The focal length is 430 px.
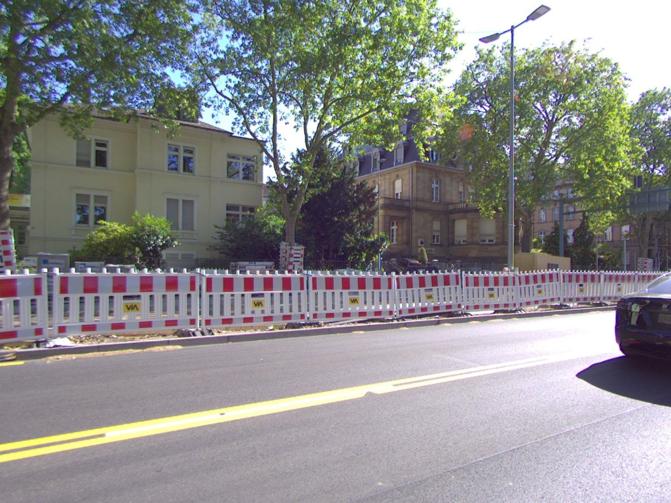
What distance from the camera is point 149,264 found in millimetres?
23310

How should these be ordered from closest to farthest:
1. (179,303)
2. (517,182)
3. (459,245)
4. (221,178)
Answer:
(179,303) < (221,178) < (517,182) < (459,245)

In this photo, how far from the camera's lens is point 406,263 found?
27.2 metres

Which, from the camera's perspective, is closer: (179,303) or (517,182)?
(179,303)

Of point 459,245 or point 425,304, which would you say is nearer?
point 425,304

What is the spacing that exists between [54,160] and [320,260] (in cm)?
1741

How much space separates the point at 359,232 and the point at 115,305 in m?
17.6

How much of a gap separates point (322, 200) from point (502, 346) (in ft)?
69.9

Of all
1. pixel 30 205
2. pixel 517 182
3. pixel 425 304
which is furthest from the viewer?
pixel 517 182

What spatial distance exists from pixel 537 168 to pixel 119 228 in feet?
91.6

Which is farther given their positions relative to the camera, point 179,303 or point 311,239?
point 311,239

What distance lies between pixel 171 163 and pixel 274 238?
13493 millimetres

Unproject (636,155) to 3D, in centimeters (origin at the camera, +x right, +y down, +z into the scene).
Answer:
(2768, -852, 4101)

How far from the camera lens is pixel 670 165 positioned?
39.6 metres

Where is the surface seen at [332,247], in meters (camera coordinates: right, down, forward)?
(-0.27, -0.30, 35.95)

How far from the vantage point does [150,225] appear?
74.8ft

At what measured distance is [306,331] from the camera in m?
8.22

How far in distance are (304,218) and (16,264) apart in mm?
17063

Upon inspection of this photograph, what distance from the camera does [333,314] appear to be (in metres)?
8.93

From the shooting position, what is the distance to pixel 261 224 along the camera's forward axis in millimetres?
28283

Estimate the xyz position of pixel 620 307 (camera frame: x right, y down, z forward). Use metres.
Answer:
(3.90, 0.75, 6.07)

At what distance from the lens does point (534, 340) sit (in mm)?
8088

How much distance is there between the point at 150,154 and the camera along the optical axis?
87.5ft
